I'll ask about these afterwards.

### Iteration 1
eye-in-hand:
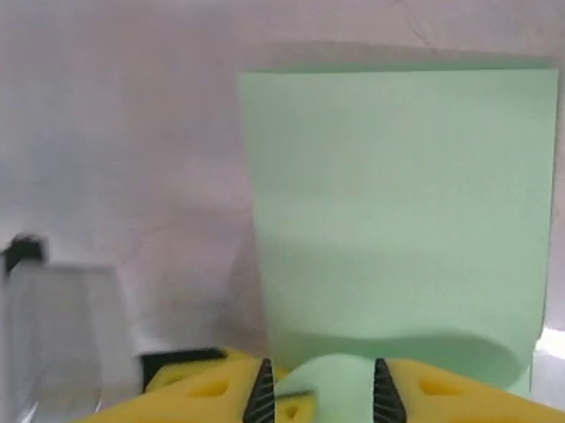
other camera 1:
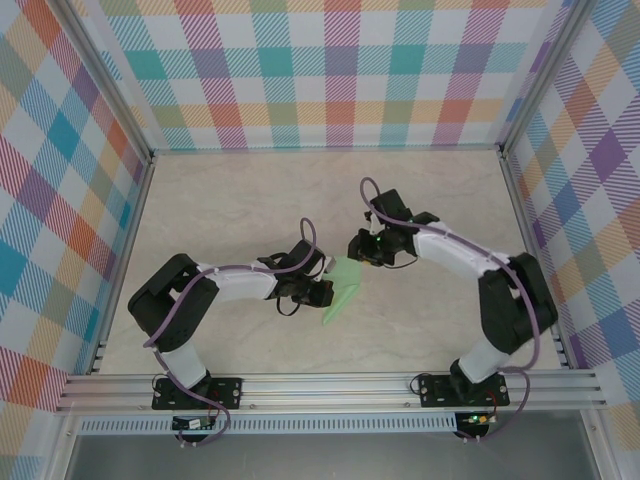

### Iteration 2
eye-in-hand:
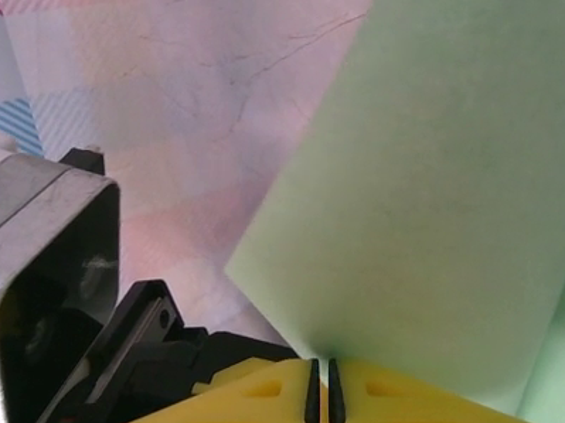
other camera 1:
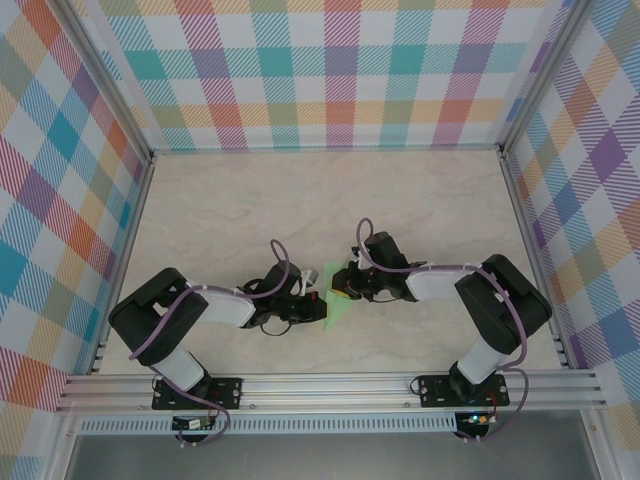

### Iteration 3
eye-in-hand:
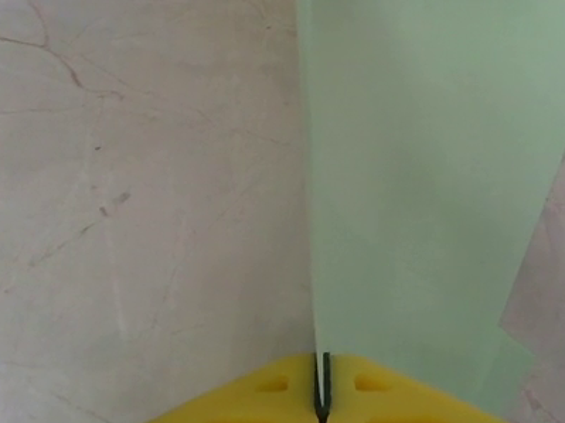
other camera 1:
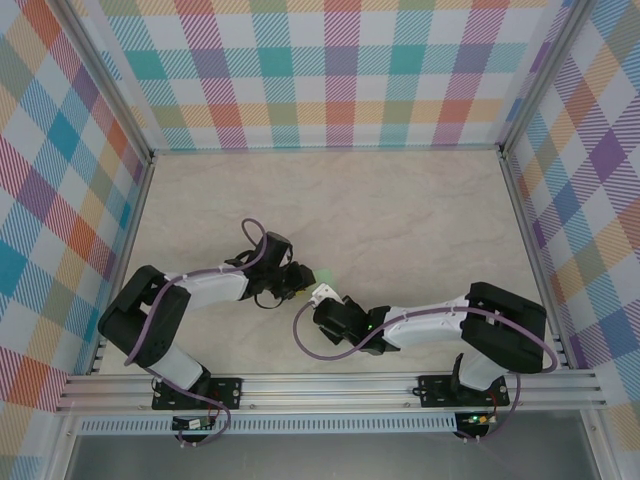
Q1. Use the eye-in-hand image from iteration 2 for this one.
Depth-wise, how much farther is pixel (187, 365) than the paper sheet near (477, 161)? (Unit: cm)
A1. 7.5 cm.

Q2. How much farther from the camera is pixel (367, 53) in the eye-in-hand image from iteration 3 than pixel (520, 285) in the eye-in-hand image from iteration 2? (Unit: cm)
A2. 4.3 cm.

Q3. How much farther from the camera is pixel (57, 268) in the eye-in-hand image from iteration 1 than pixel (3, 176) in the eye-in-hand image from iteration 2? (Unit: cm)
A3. 2.6 cm.

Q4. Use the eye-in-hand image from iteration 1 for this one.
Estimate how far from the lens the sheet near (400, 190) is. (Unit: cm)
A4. 17.1 cm.

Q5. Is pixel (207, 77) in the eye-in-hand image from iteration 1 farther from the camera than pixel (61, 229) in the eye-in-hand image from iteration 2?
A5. Yes.

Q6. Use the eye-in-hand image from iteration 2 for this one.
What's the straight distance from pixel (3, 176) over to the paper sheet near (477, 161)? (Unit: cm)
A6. 8.9 cm.

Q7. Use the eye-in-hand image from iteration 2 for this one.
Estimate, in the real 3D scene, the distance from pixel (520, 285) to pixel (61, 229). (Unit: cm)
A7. 7.9 cm.

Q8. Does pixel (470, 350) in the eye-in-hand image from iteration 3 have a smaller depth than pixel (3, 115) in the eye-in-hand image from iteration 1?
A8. Yes.

